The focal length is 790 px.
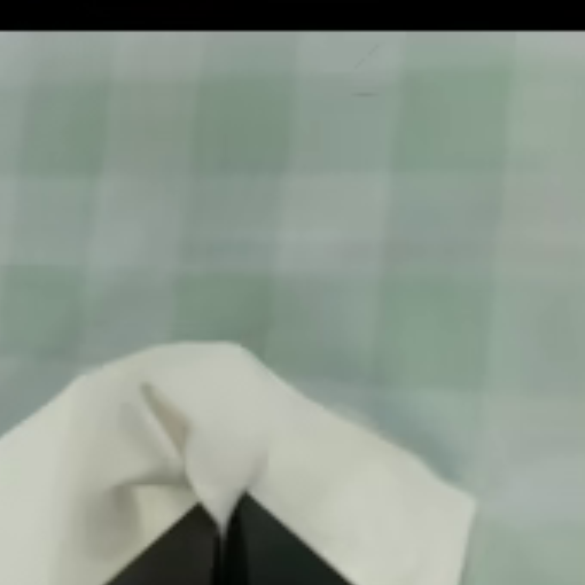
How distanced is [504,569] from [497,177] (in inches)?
5.08

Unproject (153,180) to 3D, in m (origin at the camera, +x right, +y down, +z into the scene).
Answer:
(-0.053, -0.043, 0.302)

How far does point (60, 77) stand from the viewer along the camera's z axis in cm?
31.7

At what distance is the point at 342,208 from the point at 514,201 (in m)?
0.06

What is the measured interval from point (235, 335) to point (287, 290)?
0.081 feet

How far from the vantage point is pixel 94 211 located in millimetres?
305

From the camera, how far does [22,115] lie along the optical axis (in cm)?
31.9

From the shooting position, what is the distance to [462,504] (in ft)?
0.84

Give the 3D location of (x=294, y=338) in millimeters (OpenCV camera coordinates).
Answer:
(1, 17, 281)

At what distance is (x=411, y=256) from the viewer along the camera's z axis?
277 millimetres

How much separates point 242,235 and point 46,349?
0.294 feet

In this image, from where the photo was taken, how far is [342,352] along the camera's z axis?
0.28m

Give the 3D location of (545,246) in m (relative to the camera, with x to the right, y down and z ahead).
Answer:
(0.082, -0.015, 0.268)

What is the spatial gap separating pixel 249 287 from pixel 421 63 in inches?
3.81

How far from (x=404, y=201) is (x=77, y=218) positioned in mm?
125

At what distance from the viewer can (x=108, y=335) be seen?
0.30 meters

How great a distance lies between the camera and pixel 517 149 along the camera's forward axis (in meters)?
0.27

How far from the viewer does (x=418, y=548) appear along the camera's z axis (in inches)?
9.85
